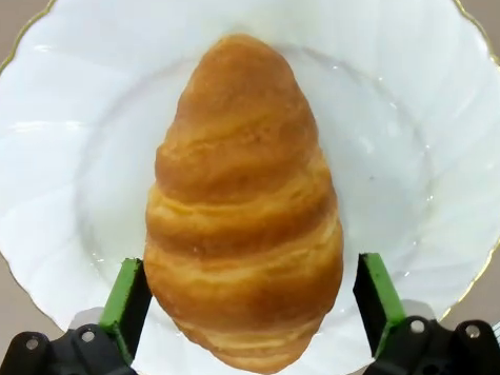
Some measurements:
open gripper how much for the bread near x=242, y=256?
~58 millimetres

How far apart are the round white plate near x=401, y=79 and the bread near x=242, y=256 in real space, point to point?
~73 millimetres

depth from camera for the round white plate near x=401, y=79
~111 millimetres

What depth would a depth sensor at the camera report for the bread near x=242, y=256?
~102 millimetres

